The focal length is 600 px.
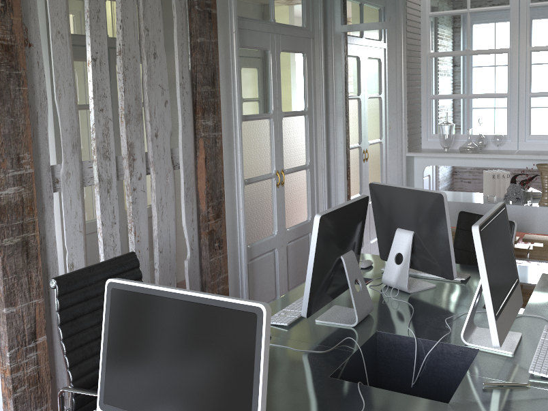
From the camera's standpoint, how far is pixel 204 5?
10.9 feet

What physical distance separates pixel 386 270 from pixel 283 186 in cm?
152

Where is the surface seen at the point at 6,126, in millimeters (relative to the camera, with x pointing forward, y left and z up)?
(2366, 1032, 307)

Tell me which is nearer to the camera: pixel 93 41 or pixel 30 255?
pixel 30 255

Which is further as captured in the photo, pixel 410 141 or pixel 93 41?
pixel 410 141

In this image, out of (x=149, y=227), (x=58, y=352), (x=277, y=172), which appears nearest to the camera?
(x=58, y=352)

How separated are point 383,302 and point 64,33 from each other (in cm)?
183

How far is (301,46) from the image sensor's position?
4.38 metres

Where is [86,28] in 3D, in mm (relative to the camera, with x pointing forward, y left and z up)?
(2717, 846, 798)

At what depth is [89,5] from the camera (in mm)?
2706

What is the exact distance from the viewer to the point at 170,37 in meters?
5.24

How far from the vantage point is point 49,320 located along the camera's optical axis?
2.67m

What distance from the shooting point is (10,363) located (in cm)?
248

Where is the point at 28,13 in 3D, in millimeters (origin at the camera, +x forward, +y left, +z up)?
(2447, 995, 778)

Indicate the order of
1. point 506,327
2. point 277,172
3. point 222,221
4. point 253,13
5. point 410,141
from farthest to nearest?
point 410,141 → point 277,172 → point 253,13 → point 222,221 → point 506,327

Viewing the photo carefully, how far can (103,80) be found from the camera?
9.22ft

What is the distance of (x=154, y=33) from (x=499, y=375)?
2.25m

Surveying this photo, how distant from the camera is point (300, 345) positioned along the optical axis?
2307 mm

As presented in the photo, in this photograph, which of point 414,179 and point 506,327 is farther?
point 414,179

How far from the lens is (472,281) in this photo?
2.94m

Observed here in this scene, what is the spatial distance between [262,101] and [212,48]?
691mm

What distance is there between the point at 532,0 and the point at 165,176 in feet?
9.52

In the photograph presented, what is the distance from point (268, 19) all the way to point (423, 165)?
1641 millimetres
